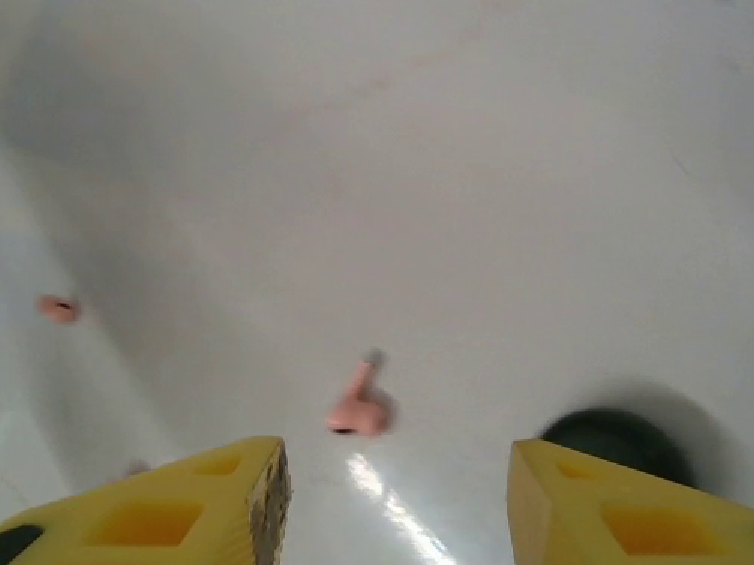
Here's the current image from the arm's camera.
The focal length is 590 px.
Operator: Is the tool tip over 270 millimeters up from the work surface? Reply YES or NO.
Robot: NO.
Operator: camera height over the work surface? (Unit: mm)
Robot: 200 millimeters.
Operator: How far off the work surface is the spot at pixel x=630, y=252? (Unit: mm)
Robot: 0 millimeters.
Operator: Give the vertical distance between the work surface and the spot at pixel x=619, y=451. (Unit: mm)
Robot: 20 millimeters.
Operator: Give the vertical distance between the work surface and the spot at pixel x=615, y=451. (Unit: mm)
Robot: 20 millimeters.
